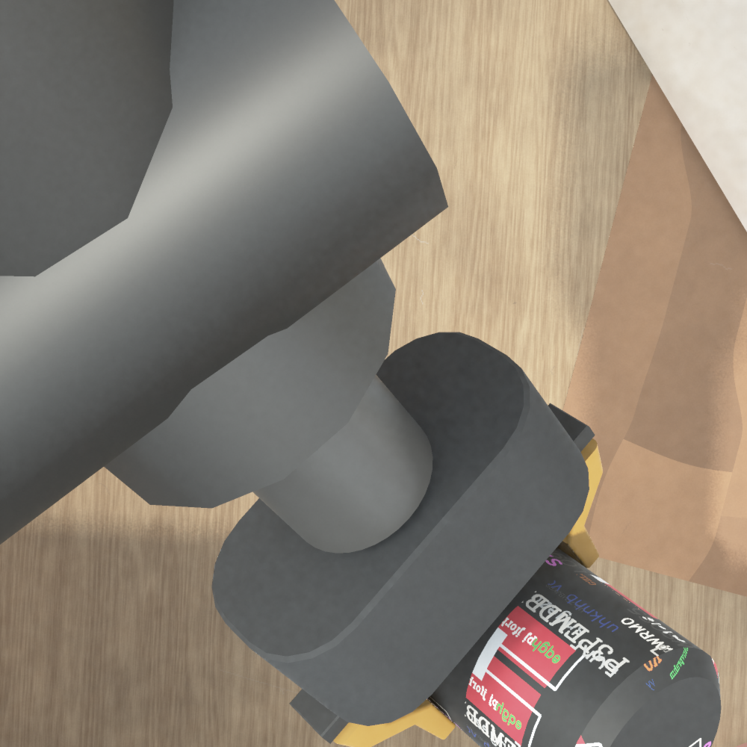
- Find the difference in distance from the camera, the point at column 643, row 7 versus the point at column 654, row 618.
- Around 22.4 cm, I think.
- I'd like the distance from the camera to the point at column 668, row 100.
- That's 67.5 cm.
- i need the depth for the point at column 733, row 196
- Somewhere near 66.5 cm.
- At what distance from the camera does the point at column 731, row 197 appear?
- 66.8 cm or so.
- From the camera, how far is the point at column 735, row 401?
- I'd estimate 68.0 cm.
